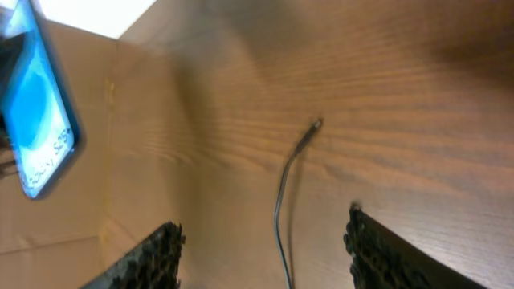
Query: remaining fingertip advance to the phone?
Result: 4.0 inches.
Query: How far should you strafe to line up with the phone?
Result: 6.0 inches left.
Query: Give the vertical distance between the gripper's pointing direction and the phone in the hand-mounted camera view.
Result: 0.5 inches up.
